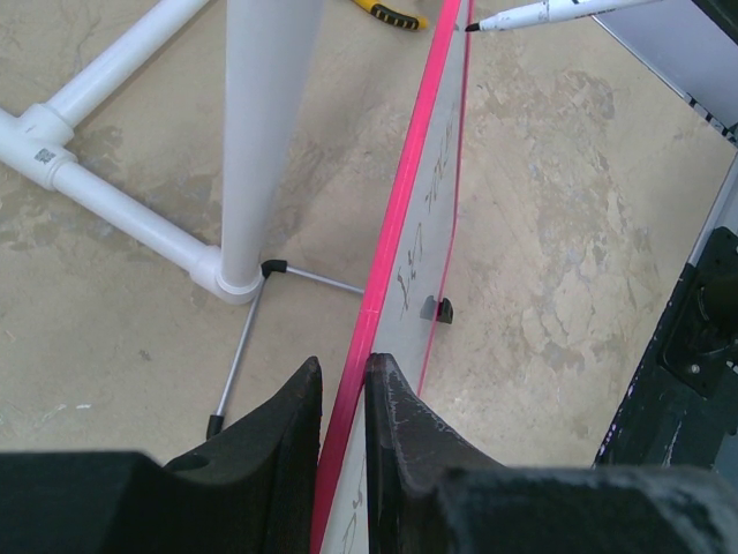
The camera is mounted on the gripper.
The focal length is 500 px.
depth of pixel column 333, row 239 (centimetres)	44.5
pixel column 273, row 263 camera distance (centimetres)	41.5
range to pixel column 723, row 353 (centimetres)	51.2
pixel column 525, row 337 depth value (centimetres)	47.1
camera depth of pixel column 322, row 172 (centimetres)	45.9
